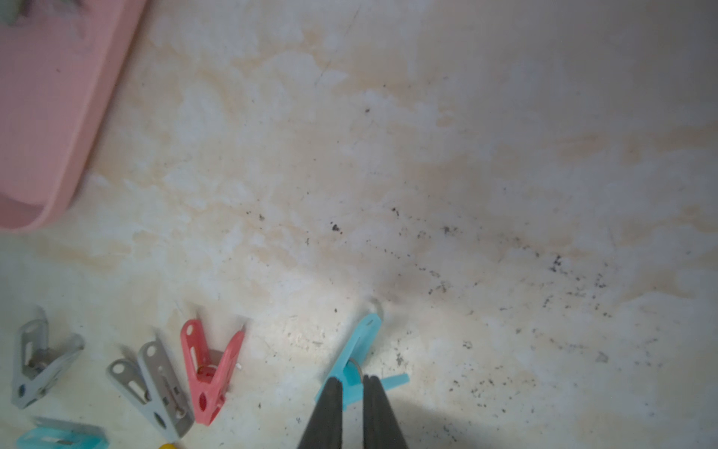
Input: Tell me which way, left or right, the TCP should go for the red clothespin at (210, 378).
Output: Hmm, left.
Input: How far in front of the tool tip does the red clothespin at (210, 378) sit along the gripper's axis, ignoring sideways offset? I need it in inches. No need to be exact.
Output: About 1 in.
